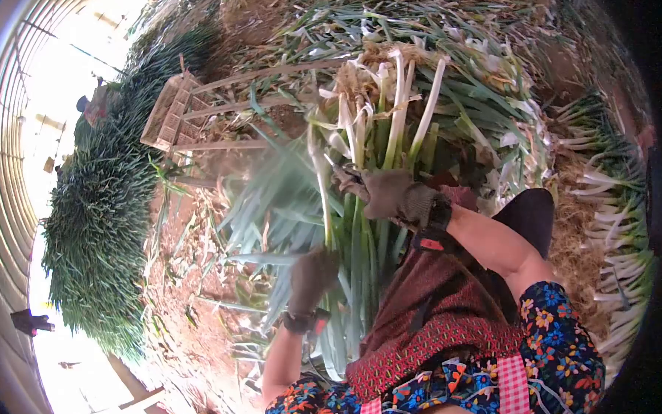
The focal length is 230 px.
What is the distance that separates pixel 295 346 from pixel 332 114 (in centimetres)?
60.3

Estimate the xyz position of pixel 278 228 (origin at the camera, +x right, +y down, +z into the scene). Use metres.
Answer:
(-0.146, 0.061, 0.620)

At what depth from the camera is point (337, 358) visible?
1.346ft

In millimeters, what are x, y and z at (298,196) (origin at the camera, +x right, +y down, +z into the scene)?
(-86, -29, 601)

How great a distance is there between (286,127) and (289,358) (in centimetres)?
100.9

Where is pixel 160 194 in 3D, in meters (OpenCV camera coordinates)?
(-1.214, -0.082, 1.297)

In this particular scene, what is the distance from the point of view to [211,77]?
1.379 meters

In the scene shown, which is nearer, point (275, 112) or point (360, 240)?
point (360, 240)

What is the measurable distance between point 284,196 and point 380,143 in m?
0.297

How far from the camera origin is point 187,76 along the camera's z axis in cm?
102.4

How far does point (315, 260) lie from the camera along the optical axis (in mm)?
425

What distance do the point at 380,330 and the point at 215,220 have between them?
3.244ft

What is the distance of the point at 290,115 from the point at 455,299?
106.9 centimetres

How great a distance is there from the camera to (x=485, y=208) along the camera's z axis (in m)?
0.649

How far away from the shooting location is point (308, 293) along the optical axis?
39.5cm

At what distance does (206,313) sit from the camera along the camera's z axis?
3.413 feet

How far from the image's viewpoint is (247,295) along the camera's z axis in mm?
983

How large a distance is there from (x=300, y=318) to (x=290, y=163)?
0.418 m

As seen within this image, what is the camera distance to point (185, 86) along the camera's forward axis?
1027 mm
